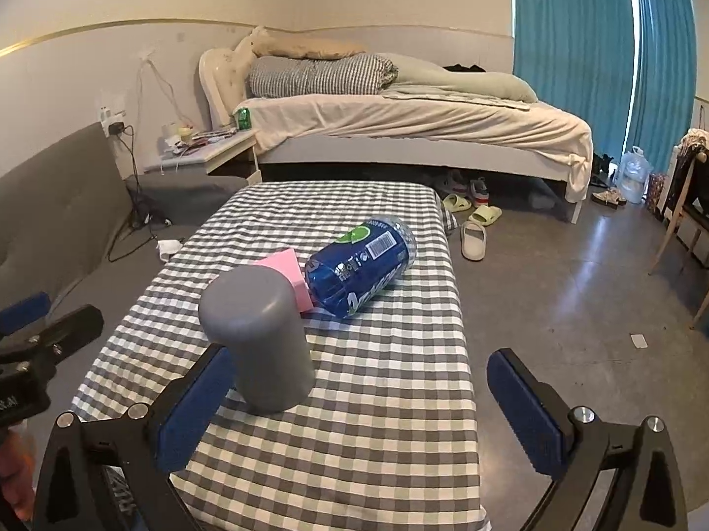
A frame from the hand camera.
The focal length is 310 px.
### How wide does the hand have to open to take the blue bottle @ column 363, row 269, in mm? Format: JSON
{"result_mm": 66}

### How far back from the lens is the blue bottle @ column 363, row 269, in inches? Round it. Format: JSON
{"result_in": 11}

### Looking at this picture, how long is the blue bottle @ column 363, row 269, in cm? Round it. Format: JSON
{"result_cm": 12}

